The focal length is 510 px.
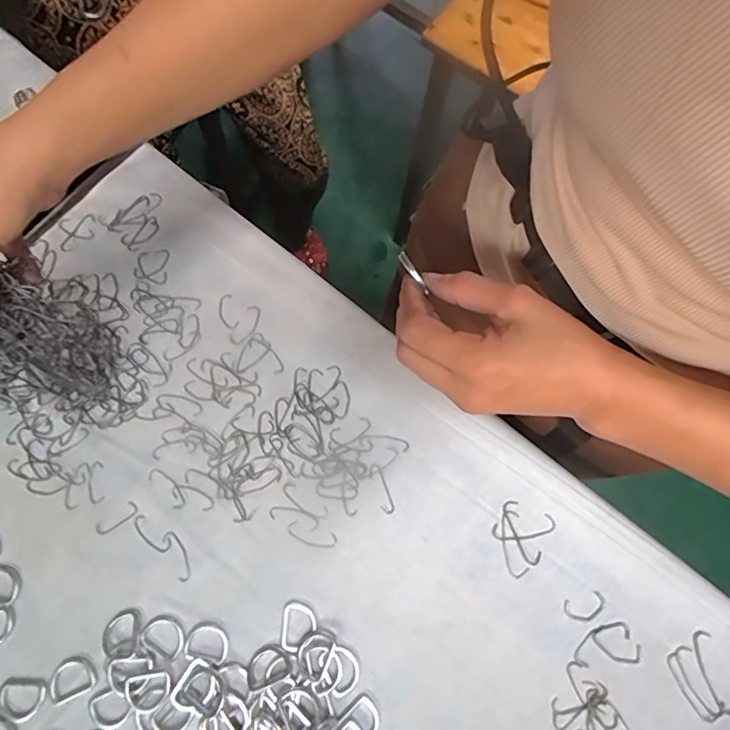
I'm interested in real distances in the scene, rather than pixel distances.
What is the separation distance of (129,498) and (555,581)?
0.345 meters

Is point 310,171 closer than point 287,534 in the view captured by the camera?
No

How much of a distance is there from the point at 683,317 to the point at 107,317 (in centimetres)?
44.0

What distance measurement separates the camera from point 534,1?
2.477 feet

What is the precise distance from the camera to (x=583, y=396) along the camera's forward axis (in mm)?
264

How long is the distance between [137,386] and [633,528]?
0.426 metres

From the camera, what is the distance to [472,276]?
28.0cm

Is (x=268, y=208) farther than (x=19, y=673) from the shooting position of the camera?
Yes

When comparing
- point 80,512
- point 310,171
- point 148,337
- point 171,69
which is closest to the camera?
point 171,69

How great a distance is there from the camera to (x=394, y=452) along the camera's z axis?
1.393ft

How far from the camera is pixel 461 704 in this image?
1.214 ft

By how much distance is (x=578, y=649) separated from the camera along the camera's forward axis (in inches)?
15.05

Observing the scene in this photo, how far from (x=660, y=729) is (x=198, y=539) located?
0.368m

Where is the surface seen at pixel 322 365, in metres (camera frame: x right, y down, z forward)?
(-0.037, 0.000, 0.446)

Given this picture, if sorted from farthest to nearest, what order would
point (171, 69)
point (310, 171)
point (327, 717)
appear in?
point (310, 171) > point (327, 717) > point (171, 69)

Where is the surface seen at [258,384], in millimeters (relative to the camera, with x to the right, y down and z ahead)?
(-93, 17, 443)

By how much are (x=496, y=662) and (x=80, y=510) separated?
1.130ft

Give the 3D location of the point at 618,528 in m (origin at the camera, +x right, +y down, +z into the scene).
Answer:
(0.199, 0.128, 0.401)

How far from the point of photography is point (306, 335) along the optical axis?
0.453 meters

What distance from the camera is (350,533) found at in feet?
1.338

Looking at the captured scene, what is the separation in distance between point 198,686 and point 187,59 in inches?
16.26

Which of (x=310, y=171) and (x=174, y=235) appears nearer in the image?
(x=174, y=235)

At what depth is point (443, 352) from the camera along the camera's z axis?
259 mm
